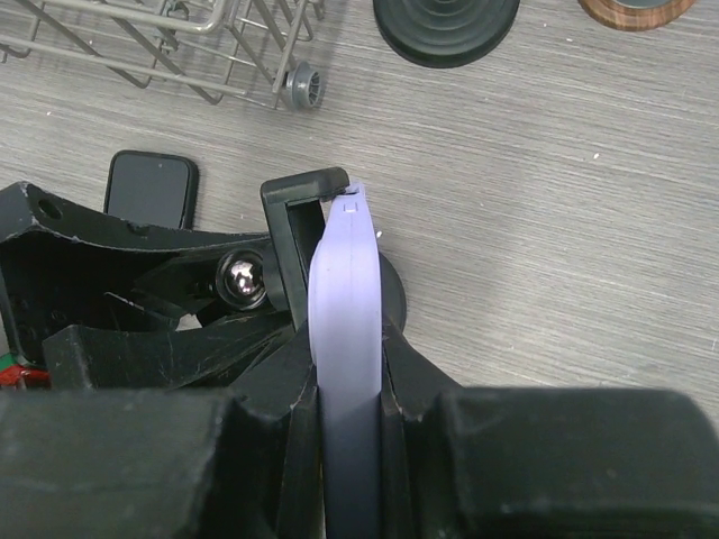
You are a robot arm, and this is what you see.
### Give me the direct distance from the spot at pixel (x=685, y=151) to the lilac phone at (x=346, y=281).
That's roughly 13.6 inches.

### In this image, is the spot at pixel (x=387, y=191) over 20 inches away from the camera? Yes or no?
No.

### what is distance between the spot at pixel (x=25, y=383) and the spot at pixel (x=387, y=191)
Close to 10.6 inches.

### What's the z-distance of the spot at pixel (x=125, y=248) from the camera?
It's roughly 6.2 inches from the lens.

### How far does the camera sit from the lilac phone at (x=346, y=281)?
3.3 inches from the camera.

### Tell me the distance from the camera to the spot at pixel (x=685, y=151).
About 12.5 inches from the camera.

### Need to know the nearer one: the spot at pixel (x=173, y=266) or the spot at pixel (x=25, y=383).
the spot at pixel (x=25, y=383)

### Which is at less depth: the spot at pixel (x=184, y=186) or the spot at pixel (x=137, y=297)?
Going with the spot at pixel (x=137, y=297).

